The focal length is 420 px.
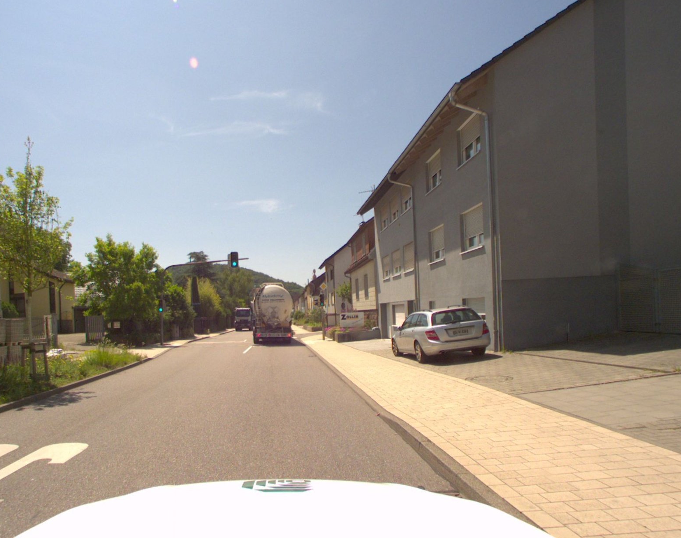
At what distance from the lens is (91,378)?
32.8 ft

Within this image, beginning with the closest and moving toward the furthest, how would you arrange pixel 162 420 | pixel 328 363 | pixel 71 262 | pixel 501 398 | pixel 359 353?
pixel 162 420 → pixel 501 398 → pixel 328 363 → pixel 359 353 → pixel 71 262

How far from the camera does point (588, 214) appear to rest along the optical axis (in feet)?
42.3

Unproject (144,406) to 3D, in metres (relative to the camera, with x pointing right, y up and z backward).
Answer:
(-3.54, -2.44, -6.95)

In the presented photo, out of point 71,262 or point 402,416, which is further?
point 71,262

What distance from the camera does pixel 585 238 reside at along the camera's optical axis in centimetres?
1278

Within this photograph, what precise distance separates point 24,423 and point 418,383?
7.06 m

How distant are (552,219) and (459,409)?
8.23 meters

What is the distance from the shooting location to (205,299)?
168ft

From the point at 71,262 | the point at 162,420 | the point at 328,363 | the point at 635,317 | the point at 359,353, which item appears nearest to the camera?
the point at 162,420

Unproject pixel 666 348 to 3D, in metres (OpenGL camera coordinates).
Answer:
(6.29, -1.63, -9.43)

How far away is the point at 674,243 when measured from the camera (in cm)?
1311

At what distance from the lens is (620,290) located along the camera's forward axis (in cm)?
1269

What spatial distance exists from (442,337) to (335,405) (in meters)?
4.75

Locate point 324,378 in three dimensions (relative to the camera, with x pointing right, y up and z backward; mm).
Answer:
(-464, -2787, -10667)

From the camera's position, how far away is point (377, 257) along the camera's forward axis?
26.8 metres

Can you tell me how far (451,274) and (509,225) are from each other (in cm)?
350

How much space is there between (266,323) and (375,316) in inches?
271

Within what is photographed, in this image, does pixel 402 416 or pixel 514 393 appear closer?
pixel 402 416

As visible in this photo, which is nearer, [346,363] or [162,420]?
[162,420]

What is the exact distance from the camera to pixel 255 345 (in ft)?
85.1

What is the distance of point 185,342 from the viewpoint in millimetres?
30173

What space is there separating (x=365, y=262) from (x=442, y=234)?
11.7 m
